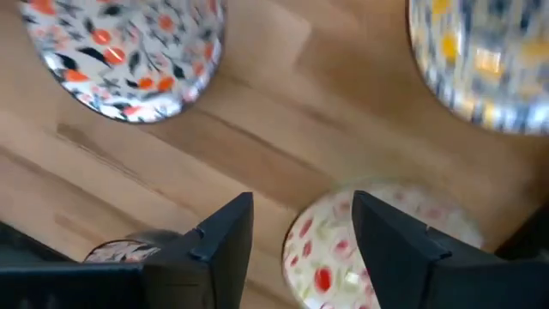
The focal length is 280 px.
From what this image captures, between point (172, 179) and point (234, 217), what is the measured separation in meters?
0.181

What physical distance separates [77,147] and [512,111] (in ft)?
1.106

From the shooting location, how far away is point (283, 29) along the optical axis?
0.187 meters

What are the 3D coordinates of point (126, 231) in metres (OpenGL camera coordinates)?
(-0.150, -0.075, -0.271)

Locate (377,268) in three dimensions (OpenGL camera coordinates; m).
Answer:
(0.030, -0.034, -0.084)

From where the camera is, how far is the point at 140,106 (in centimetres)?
17.6

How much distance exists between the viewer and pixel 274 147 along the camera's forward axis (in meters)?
0.216

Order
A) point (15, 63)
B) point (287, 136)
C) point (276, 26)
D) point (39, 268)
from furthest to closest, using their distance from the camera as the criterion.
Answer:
1. point (15, 63)
2. point (287, 136)
3. point (276, 26)
4. point (39, 268)

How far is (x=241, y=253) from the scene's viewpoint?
3.29 inches

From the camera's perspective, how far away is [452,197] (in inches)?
8.08

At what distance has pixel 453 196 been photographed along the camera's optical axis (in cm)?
20.5

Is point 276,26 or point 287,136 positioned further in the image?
point 287,136

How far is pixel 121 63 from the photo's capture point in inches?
7.41

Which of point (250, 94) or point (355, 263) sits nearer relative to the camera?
point (250, 94)

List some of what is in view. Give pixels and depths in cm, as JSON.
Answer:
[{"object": "red-flowered bowl", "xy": [129, 59], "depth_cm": 19.1}, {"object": "green-and-red speckled bowl", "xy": [322, 250], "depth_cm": 23.7}]

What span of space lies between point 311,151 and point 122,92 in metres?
0.137

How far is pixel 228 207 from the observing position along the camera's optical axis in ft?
0.290

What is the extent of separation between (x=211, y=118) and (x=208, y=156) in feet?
0.105
